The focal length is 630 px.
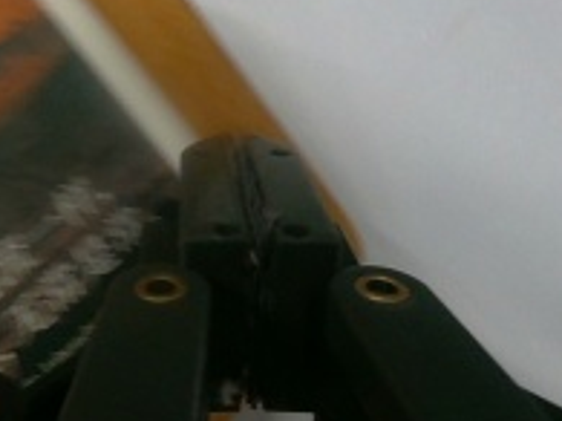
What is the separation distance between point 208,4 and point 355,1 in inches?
1.62

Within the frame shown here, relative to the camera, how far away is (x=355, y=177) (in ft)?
0.50

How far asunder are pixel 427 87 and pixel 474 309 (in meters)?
0.06

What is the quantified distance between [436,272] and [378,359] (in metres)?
0.08

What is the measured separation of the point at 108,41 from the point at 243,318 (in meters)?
0.08

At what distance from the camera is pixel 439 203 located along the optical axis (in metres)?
0.15

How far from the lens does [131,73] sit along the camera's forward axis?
0.13 m

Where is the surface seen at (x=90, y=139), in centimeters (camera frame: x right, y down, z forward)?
(-3.9, -1.4, 12.3)

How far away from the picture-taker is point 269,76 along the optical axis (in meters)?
0.16

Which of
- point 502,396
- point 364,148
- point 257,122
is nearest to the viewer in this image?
point 502,396

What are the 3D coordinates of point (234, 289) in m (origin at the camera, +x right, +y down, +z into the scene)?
(-0.006, 0.010, 0.079)

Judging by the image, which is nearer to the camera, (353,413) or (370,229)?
(353,413)

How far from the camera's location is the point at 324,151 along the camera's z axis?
0.15 m

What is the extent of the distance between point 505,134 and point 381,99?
3.0 cm

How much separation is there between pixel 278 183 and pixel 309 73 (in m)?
0.08

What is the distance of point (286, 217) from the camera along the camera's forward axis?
0.08 m

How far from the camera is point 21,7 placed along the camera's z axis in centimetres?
13.1

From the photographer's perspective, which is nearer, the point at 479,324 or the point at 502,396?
the point at 502,396

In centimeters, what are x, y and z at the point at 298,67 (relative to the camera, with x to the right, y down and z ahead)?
(0.4, -3.8, 16.6)

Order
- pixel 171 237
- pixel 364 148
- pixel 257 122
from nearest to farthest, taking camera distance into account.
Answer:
pixel 171 237 → pixel 257 122 → pixel 364 148

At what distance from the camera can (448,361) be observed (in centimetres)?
6.4

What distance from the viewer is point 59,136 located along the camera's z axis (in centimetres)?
12.1

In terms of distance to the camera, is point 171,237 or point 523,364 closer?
point 171,237
